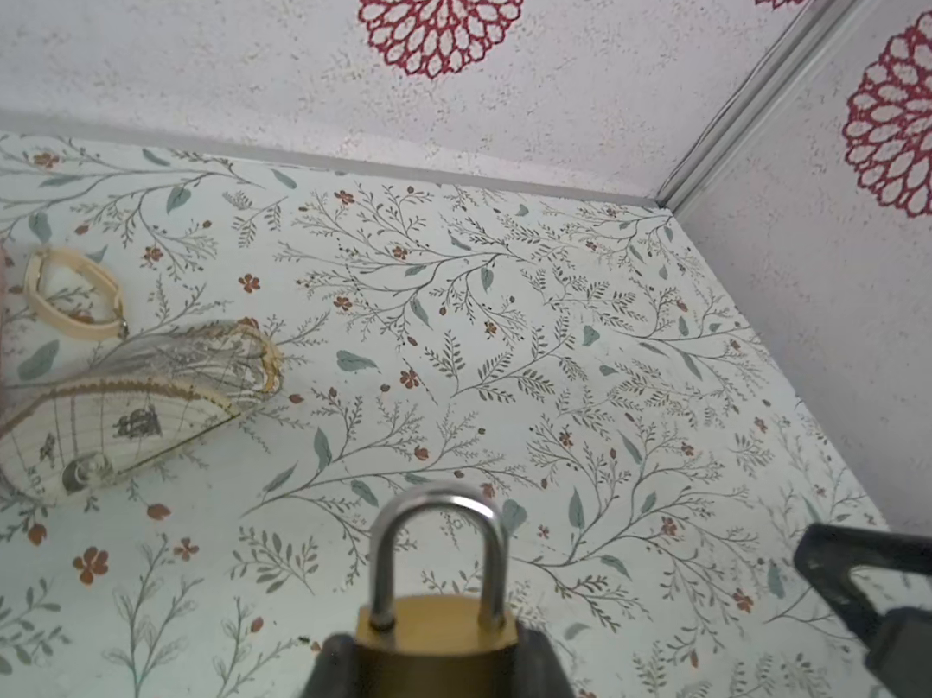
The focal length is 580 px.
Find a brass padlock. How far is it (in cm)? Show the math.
Position in the image: (436, 644)
Edges: (357, 628), (517, 628)
Size in pixels = 517 - 357 = 160 px
Actual size ≈ 2.3 cm
Depth = focal length · actual size / size in pixels = 580 · 2.3 / 160 = 8.3 cm
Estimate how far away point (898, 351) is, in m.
0.64
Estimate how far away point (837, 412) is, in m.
0.69
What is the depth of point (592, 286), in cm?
63.7
